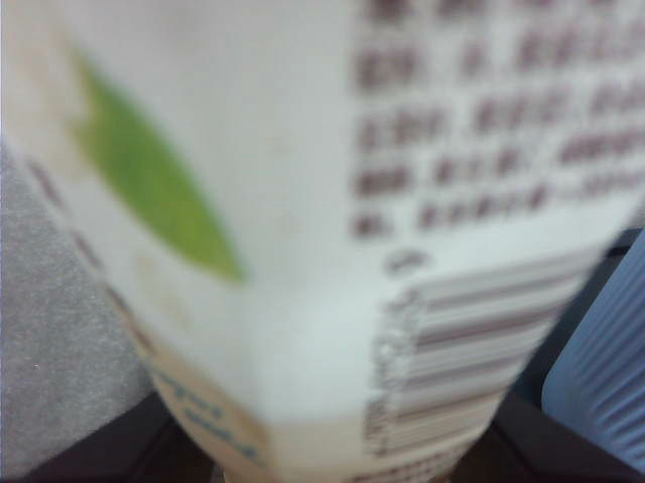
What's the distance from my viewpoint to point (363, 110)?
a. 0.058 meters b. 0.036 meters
b
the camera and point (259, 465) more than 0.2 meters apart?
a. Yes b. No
b
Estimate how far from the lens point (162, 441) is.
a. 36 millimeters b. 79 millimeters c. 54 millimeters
b
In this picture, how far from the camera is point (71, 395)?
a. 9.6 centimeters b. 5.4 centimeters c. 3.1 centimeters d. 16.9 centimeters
d
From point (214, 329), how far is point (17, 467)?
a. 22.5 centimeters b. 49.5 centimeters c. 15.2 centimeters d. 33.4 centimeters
c
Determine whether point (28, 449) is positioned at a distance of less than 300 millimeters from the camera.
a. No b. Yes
b
